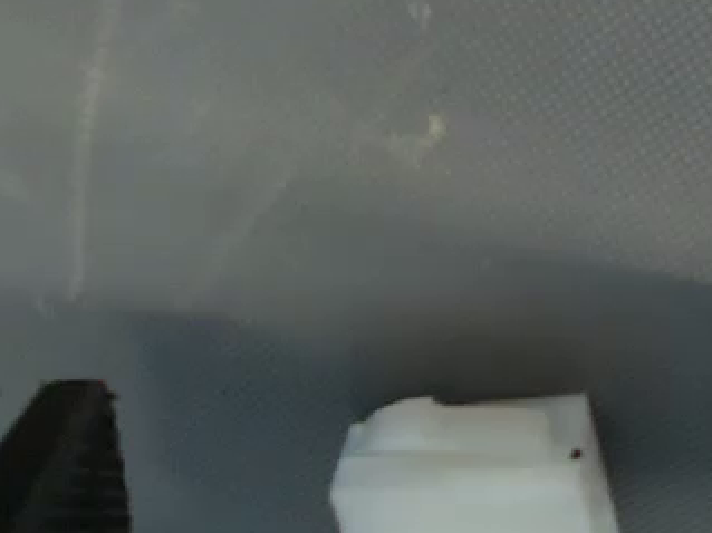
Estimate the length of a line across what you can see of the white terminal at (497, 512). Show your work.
Real span ~ 2.7 cm
Endpoints: (336, 517), (615, 510)
Apparent span = sqrt((615 - 336)**2 + (517 - 510)**2) = 279 px
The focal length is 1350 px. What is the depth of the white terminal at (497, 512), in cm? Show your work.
Depth = focal length * real span / apparent span = 1350 * 2.7 / 279 = 13.1 cm
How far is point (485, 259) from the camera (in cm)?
12.5
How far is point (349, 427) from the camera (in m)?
0.136
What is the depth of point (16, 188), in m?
0.130
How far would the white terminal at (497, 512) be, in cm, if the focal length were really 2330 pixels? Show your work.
Depth = focal length * real span / apparent span = 2330 * 2.7 / 279 = 22.5 cm
